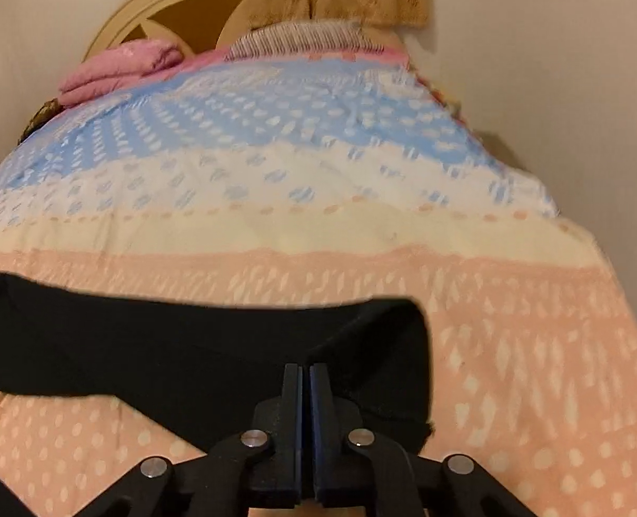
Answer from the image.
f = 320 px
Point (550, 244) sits 228mm from the camera.
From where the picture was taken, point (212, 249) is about 269mm away.
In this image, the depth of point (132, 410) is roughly 155mm.
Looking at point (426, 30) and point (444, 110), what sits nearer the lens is point (444, 110).
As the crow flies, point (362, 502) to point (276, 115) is 563mm.
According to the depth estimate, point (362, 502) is 59mm from the camera.
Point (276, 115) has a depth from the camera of 524mm.
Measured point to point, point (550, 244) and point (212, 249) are 295mm apart.
